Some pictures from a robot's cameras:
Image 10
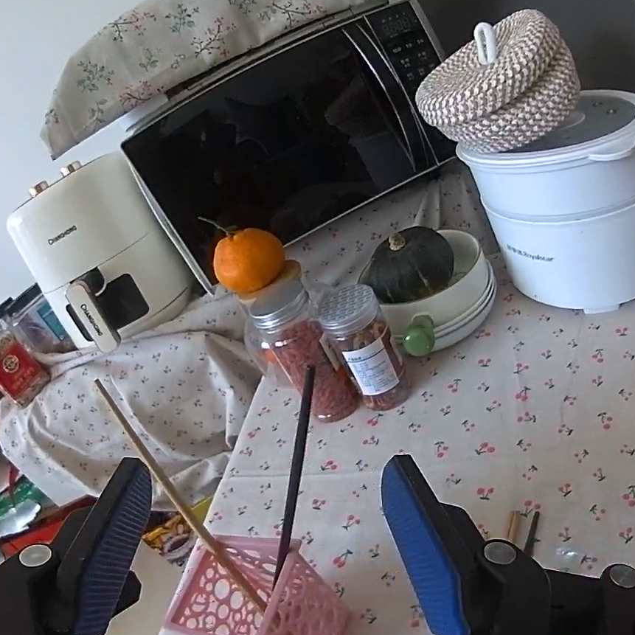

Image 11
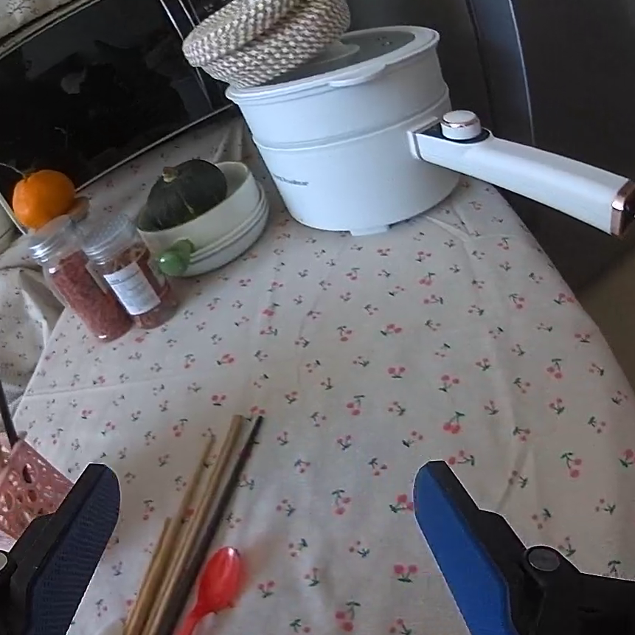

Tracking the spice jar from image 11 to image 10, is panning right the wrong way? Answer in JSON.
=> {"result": "no"}
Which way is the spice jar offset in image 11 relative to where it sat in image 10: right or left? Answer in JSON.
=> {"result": "left"}
